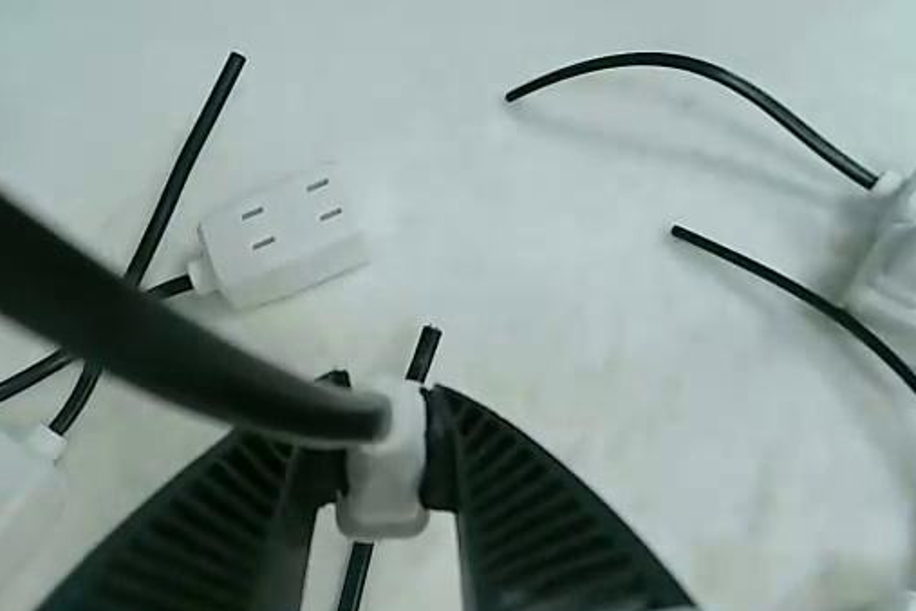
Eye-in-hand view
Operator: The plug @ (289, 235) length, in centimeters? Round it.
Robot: approximately 5 centimeters
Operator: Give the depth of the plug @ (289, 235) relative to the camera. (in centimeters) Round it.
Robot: approximately 25 centimeters
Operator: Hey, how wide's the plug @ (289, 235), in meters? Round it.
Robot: approximately 0.03 meters
